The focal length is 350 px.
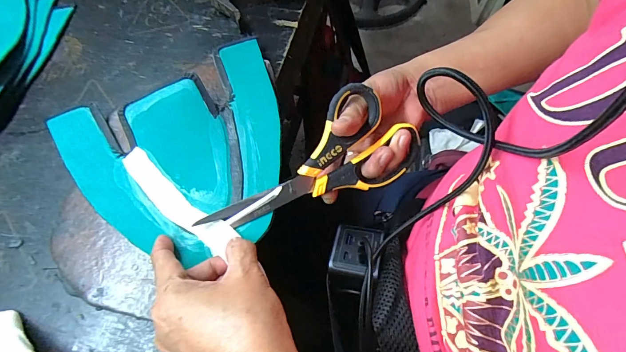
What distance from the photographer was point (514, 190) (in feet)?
0.620

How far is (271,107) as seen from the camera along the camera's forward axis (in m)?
0.349

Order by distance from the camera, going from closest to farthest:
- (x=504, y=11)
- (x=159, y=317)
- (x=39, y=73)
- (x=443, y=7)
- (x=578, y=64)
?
(x=578, y=64) → (x=159, y=317) → (x=504, y=11) → (x=39, y=73) → (x=443, y=7)

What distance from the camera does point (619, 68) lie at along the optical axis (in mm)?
162

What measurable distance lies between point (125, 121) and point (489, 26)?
1.191 feet

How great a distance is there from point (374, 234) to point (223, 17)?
0.326 meters

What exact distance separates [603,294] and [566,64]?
0.124 meters

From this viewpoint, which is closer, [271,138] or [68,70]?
[271,138]

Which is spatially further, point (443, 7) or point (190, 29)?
point (443, 7)

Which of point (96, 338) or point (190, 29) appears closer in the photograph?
point (96, 338)

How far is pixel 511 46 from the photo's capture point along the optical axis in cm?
32.3

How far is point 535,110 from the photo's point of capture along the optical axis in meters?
0.194

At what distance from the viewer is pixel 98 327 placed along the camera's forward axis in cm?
28.3

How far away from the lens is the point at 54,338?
0.919ft

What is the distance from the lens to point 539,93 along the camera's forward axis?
0.654 feet

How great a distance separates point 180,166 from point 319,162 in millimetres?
129

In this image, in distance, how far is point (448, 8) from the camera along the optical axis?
1.449 meters

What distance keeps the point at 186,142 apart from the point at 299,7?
9.56 inches

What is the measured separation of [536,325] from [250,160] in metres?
0.242

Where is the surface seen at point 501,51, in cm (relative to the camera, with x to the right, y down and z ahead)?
(17.7, -11.7, 32.5)

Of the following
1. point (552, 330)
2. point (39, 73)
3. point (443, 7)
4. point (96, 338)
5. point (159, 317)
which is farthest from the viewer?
point (443, 7)

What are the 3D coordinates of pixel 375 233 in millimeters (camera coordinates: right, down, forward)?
(60, 55, 331)

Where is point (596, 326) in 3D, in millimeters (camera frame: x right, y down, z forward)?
(115, 61, 140)
